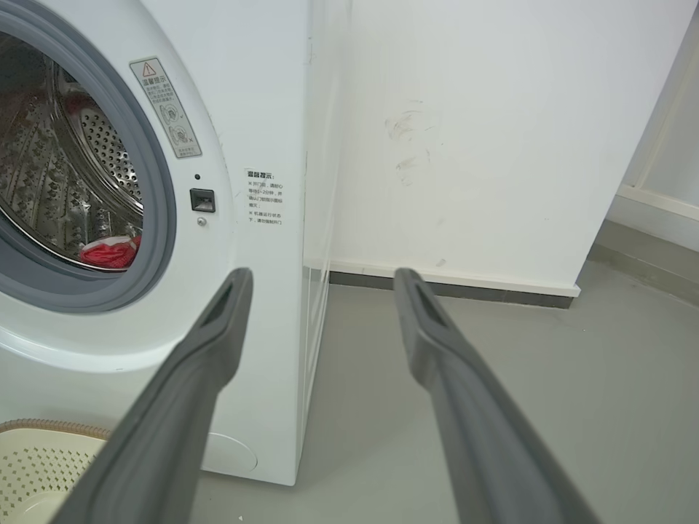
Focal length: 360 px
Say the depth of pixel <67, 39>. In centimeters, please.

25.7 centimeters

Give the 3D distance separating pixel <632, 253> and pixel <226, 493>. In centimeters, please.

142.3 centimeters

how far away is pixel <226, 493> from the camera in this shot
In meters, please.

0.548 meters

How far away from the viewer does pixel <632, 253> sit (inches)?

50.4 inches

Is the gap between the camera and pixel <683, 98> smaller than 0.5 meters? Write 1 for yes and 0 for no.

0

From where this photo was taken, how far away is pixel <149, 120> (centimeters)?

29.3 centimeters

